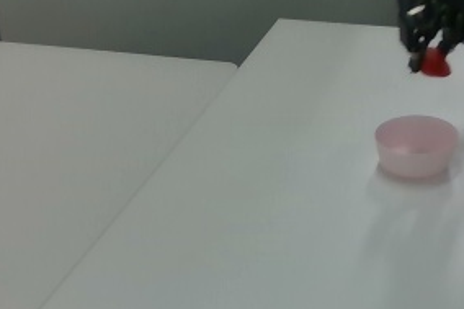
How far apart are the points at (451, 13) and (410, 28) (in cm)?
6.3
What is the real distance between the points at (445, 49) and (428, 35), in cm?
5.9
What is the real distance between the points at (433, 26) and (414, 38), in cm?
3.0
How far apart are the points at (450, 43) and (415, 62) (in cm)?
5.5
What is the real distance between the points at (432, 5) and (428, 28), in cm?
5.3
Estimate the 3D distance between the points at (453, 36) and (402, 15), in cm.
9.0
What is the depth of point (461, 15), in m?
1.38
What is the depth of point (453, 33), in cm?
141.1
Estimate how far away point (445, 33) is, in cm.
143.8
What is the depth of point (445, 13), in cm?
137.1
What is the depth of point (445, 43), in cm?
144.3
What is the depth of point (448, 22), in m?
1.40
